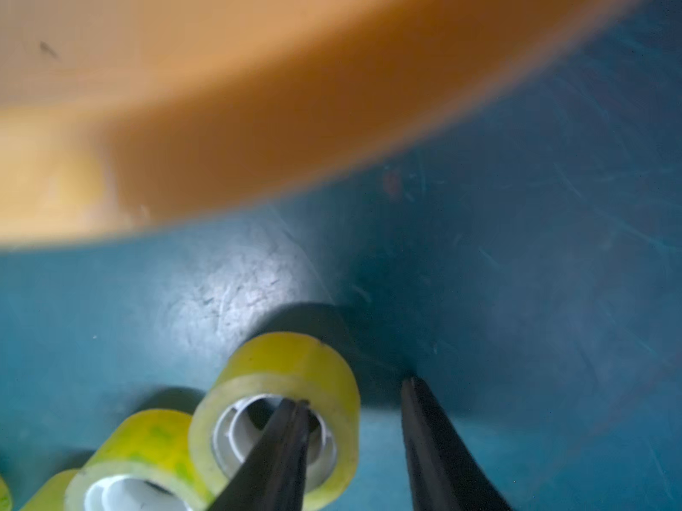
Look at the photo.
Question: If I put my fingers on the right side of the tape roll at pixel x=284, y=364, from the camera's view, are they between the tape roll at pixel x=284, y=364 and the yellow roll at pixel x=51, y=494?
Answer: no

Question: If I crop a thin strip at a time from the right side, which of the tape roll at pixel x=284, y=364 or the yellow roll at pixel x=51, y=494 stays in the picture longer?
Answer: the yellow roll

